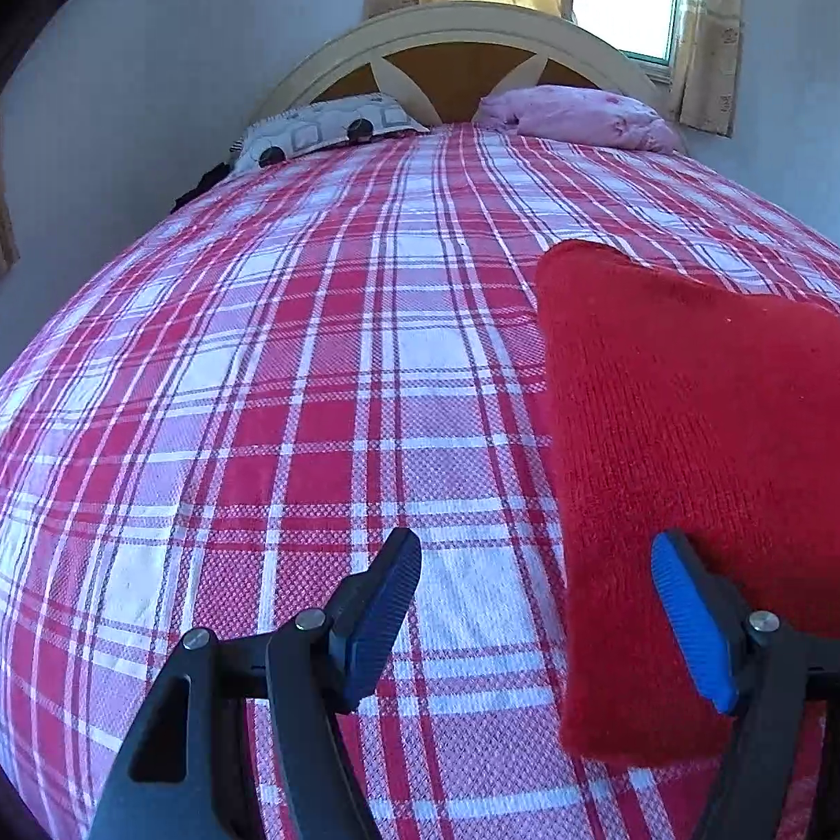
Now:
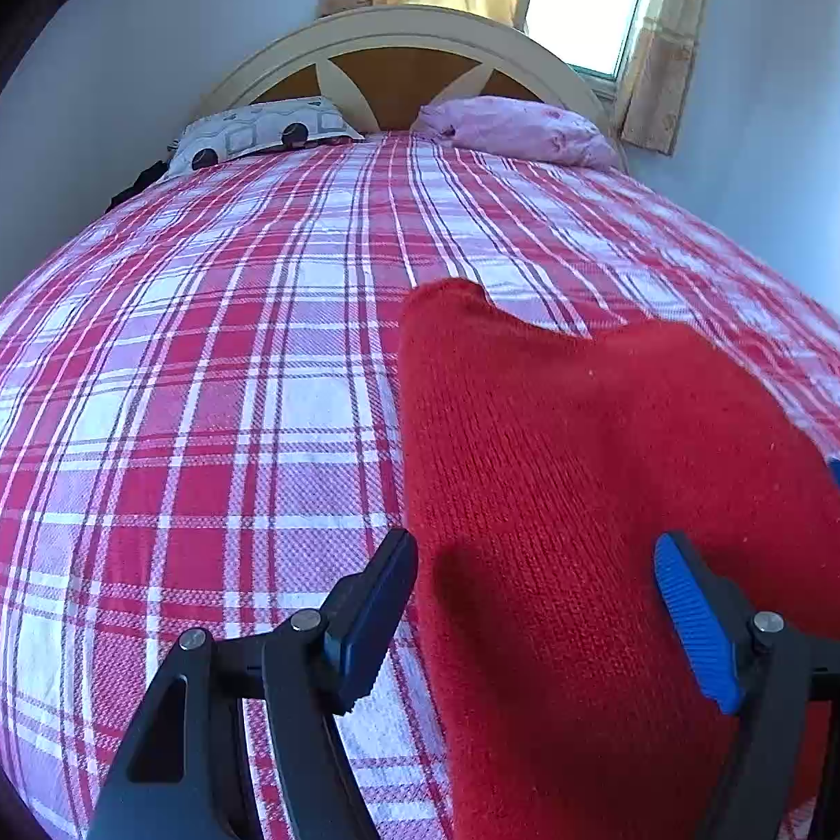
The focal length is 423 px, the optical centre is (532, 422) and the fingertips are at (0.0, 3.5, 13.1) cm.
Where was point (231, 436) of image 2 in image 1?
[351, 377]
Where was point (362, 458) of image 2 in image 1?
[481, 391]
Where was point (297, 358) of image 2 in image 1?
[409, 314]
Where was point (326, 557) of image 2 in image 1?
[452, 470]
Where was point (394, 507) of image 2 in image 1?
[514, 429]
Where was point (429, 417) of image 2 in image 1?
[574, 348]
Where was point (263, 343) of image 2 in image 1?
[373, 302]
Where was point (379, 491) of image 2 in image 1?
[498, 416]
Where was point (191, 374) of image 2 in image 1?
[304, 330]
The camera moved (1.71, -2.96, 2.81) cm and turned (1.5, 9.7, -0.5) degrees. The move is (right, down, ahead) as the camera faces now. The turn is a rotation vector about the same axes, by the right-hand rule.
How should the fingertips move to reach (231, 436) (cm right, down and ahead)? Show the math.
Match in image 1: (351, 377)
Lens distortion: too large to triangulate
Depth ≈ 18.4 cm
Right of the camera ≈ -16.1 cm
Down from the camera ≈ 0.8 cm
Offset = (right, down, depth) - fingertips = (-16.1, 0.8, 18.4) - (0.0, 3.5, 13.1) = (-16.1, -2.7, 5.3) cm
Between the fingers? no
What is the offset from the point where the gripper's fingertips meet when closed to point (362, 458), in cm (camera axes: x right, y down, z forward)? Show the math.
Match in image 1: (481, 391)
Lens distortion: small
Corrected for the turn = (481, 391) rotated by (-1.5, -9.7, 0.5) degrees = (406, 400)
Parallax in y = 400 - 458 = -58 px
Pixels from centre = 400 - 422 = -22 px
Depth = (focal length × move down - pixels from centre × move ahead) / parallax = (423 × (-2.96) - (-22) × 2.81) / (-58) = (-1252.08 - (-61.82)) / (-58) = -1190.26 / (-58) = 20.5 cm
Right of the camera ≈ -8.8 cm
Down from the camera ≈ 1.9 cm
Offset = (right, down, depth) - fingertips = (-8.8, 1.9, 20.5) - (0.0, 3.5, 13.1) = (-8.8, -1.6, 7.4) cm
Between the fingers? no
